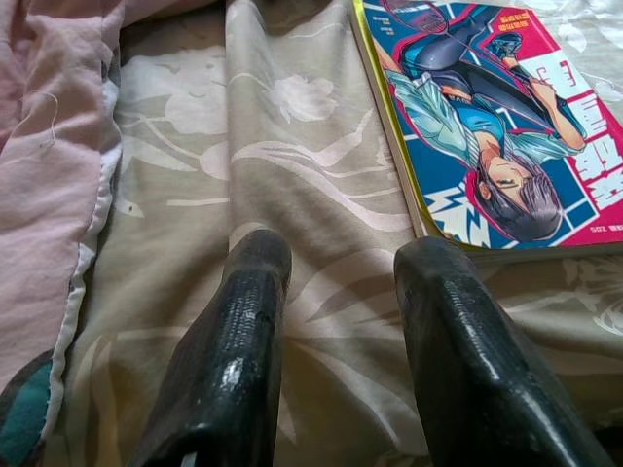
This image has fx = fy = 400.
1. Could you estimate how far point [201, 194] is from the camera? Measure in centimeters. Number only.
19.0
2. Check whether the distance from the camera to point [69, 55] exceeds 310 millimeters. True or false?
False.
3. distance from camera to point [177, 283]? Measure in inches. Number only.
6.6
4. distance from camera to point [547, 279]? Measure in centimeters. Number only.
19.1
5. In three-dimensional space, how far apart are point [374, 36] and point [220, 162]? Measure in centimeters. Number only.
13.1
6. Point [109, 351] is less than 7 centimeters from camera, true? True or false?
False.
